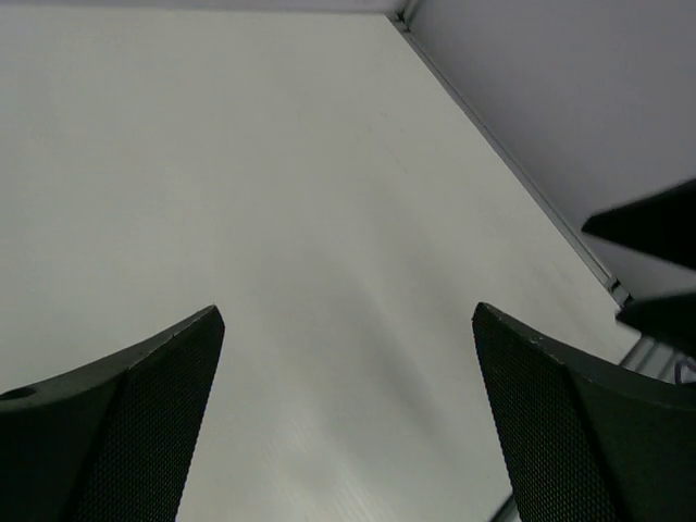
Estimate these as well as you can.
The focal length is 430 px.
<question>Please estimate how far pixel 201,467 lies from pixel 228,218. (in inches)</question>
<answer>approx. 9.2in</answer>
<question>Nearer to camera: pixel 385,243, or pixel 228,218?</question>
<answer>pixel 228,218</answer>
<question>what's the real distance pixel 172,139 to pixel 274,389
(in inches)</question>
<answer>approx. 11.4in</answer>
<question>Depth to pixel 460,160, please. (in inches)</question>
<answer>approx. 25.8in</answer>
